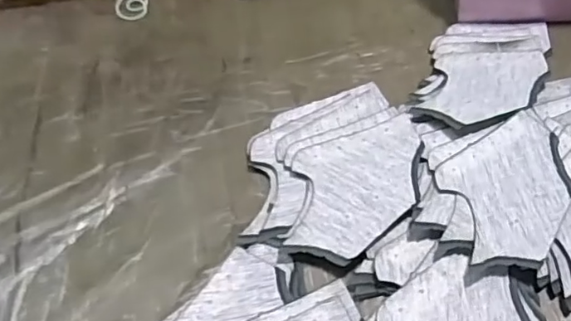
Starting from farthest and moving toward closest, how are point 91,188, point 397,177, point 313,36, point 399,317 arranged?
point 313,36, point 91,188, point 397,177, point 399,317

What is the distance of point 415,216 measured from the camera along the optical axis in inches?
17.19

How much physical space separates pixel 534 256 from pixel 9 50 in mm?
523

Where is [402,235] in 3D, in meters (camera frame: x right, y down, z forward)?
(0.091, 0.057, 0.442)

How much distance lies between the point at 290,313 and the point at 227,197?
0.119 metres

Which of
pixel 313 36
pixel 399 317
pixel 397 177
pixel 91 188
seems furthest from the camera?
pixel 313 36

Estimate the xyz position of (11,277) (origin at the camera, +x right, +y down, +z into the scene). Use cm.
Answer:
(-18.8, 8.2, 48.6)

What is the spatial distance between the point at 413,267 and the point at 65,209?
27.8cm

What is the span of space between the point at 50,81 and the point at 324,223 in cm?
30.9

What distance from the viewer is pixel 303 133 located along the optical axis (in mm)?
514

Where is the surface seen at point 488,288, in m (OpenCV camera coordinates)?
(0.147, 0.093, 0.406)

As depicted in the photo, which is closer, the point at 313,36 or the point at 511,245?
the point at 511,245

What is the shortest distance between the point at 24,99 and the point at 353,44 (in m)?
0.301

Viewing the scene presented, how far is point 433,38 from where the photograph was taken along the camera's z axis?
22.32 inches

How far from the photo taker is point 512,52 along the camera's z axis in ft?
1.740

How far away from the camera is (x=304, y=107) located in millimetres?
536

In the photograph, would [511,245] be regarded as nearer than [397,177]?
Yes

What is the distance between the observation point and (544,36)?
0.543m

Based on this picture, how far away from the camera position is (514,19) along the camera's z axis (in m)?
0.551

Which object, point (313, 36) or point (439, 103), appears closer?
point (439, 103)

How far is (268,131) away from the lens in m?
0.522

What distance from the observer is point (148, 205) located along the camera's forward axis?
0.509 metres

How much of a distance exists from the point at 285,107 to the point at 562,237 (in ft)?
0.885
